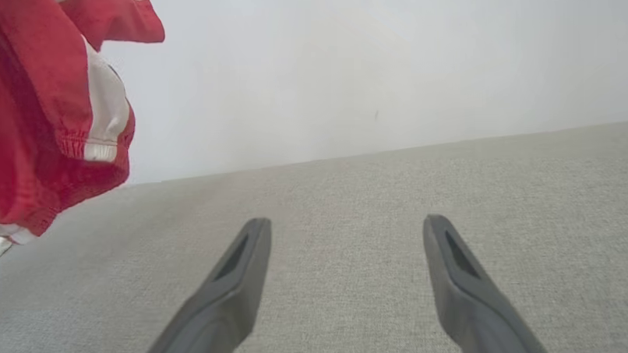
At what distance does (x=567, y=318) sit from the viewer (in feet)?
0.602

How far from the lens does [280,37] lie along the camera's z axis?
60.3 centimetres

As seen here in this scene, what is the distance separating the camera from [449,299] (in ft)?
0.268

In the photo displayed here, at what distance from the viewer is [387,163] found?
1.379ft

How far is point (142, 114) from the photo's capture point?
733mm

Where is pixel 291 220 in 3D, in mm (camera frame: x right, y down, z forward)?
(-21, 40, 347)

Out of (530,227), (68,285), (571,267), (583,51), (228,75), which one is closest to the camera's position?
(571,267)

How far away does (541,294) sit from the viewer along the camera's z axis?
20.2cm

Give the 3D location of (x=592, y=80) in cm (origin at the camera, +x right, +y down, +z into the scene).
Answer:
(38.4, -13.5, 49.6)

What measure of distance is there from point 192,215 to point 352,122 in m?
0.311

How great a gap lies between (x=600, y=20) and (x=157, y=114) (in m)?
0.701

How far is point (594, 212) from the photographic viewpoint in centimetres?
24.9

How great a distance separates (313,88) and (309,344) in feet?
1.527

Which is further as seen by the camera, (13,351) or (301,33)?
(301,33)

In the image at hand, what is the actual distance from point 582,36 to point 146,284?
0.585 m

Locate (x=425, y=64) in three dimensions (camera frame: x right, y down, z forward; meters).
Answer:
(0.162, -0.162, 0.556)

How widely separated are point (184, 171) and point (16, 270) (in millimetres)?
365

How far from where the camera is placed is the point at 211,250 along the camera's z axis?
13.34 inches

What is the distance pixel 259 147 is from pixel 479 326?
64.1 centimetres

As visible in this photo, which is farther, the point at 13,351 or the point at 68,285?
the point at 68,285

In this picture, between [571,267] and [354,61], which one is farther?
[354,61]

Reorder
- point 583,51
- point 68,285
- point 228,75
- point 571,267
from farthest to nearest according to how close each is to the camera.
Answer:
point 228,75 > point 583,51 > point 68,285 > point 571,267

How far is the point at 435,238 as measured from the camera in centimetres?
9.7
